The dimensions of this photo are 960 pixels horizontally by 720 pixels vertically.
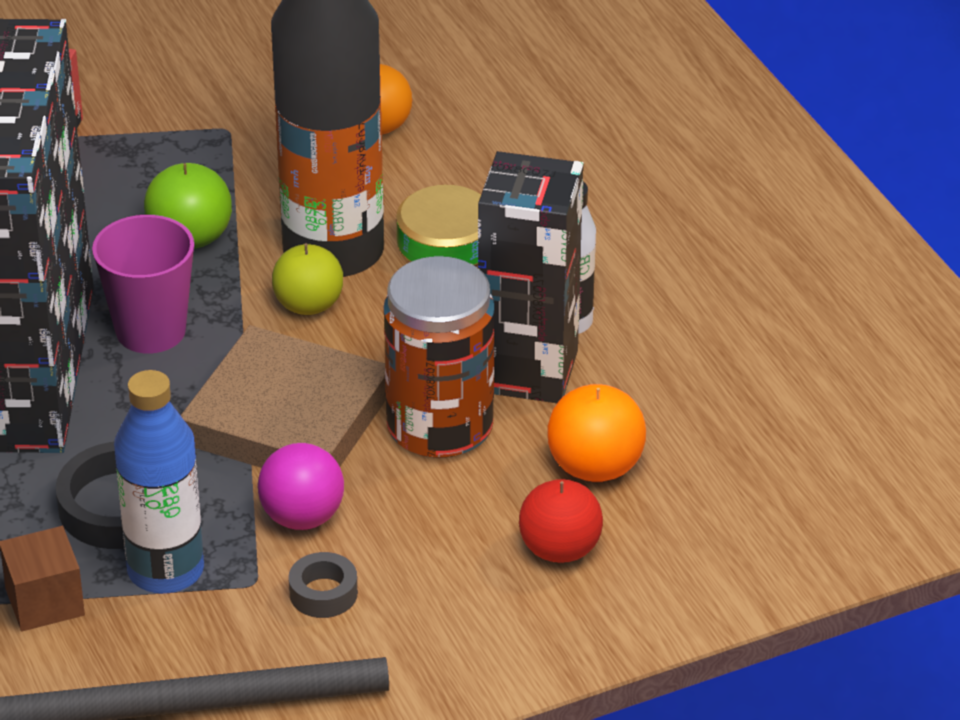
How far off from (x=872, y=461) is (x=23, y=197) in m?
0.700

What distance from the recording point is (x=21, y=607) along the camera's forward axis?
227.1cm

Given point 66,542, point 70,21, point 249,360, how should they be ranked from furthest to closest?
1. point 70,21
2. point 249,360
3. point 66,542

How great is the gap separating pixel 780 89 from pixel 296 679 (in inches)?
34.34

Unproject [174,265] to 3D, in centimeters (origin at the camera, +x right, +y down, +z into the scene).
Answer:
(-25.4, -7.8, 253.9)

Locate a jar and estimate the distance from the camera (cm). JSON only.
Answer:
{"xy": [439, 357], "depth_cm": 235.9}

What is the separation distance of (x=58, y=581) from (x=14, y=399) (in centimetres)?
19.5

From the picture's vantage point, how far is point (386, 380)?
241.8cm

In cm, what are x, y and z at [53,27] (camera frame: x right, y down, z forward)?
(-33.6, -26.2, 240.8)

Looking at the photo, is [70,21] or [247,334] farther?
[70,21]

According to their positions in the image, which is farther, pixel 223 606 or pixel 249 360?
pixel 249 360

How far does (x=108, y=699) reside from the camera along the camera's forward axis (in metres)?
2.203

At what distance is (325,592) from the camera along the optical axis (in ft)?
7.521

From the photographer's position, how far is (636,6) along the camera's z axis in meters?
2.922

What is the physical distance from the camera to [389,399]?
7.946ft

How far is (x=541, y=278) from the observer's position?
2.403 metres

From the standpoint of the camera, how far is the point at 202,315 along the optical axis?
101.12 inches

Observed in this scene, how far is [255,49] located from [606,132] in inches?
13.79

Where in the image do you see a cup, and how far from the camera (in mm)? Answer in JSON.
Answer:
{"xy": [146, 280], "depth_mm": 2466}
